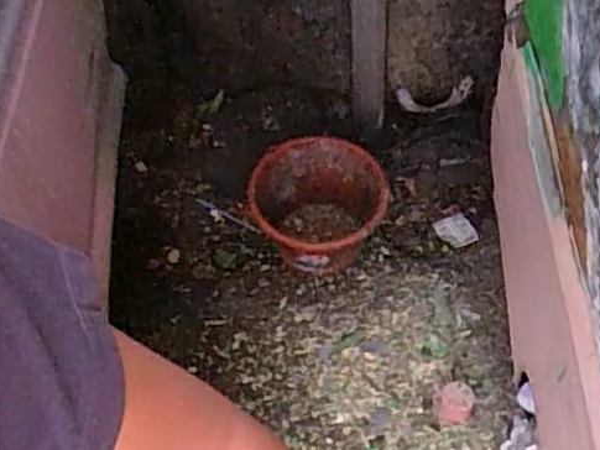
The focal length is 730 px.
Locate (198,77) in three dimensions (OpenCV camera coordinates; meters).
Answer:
(-0.224, -0.327, 1.640)

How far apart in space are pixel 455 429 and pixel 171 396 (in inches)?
41.85

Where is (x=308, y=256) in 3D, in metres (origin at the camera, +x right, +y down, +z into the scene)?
(0.018, 0.064, 1.494)

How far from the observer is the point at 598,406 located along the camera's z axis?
0.587 metres

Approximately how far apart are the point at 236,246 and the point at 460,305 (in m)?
0.484

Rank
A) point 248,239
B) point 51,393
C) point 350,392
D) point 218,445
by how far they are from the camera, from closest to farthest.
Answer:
point 51,393
point 218,445
point 350,392
point 248,239

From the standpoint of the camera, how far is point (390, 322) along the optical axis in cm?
145.0

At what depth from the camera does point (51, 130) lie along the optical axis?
125.7 cm

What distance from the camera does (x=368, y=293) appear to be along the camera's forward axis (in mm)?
1483

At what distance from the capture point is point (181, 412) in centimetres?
35.5

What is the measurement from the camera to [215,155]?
5.420ft

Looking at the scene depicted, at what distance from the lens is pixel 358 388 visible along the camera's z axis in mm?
1385

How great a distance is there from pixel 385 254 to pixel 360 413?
34.3cm

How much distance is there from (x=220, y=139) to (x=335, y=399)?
63.3 centimetres

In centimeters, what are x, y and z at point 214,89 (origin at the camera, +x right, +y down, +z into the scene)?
(-19.1, -30.3, 165.7)

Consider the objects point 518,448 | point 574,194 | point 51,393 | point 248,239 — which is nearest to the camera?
point 51,393

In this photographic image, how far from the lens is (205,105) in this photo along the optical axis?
165.9cm

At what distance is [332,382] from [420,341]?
0.623 feet

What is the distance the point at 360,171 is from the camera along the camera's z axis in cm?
149.9

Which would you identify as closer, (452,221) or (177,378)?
(177,378)

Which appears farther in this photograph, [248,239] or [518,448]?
[248,239]

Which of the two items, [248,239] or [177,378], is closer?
[177,378]

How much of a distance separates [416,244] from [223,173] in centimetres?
46.3
